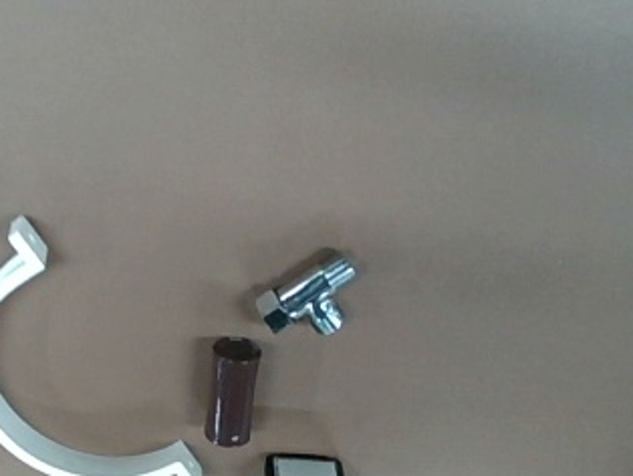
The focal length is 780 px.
Question: Does the point at x=172, y=218 lie beyond 70 centimetres of the camera?
Answer: no

Question: Along the viewing direction, how far away is the point at x=567, y=61?
Answer: 44.1 centimetres from the camera.

Question: Please compute the straight-line distance between the point at x=156, y=422 and the point at x=567, y=61.
Answer: About 31.6 centimetres.

Question: Please tell me the depth of the point at x=559, y=97 as seen from the camera.
Answer: It's roughly 44.6 centimetres from the lens.

Question: What's the camera's distance to the point at x=349, y=386?
Answer: 49.1 centimetres or so.

Question: Let me know the depth of the point at x=581, y=345.
Answer: Looks like 50.3 centimetres.

Question: What's the distance from my viewpoint to the point at x=317, y=257?
Answer: That's 45.9 centimetres.

